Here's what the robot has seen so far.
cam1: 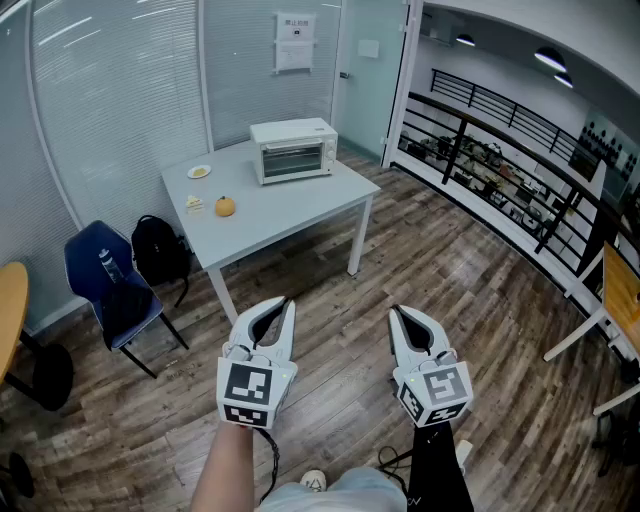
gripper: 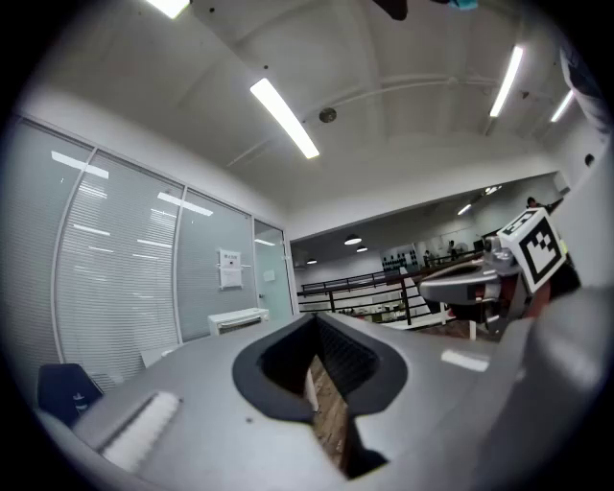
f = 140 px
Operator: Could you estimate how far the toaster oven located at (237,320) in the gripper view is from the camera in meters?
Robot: 0.84 m
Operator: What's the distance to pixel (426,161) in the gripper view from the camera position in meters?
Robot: 2.07 m
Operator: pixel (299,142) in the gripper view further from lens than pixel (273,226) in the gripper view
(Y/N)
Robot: N
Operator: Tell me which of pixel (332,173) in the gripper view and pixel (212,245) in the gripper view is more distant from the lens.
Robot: Pixel (332,173) in the gripper view
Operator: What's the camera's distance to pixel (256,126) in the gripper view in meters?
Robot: 1.75 m
